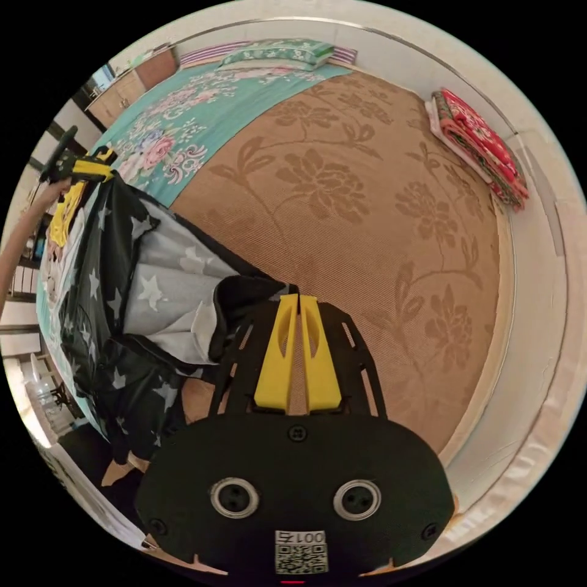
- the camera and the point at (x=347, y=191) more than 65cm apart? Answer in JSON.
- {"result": false}
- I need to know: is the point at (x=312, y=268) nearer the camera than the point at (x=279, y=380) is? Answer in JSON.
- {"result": false}
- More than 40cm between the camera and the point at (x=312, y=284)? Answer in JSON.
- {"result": false}
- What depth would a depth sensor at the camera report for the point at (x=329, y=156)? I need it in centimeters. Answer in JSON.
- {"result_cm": 28.0}
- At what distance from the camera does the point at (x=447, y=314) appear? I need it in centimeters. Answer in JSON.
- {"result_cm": 27.3}
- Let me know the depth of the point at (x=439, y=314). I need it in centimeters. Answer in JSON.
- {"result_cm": 27.2}
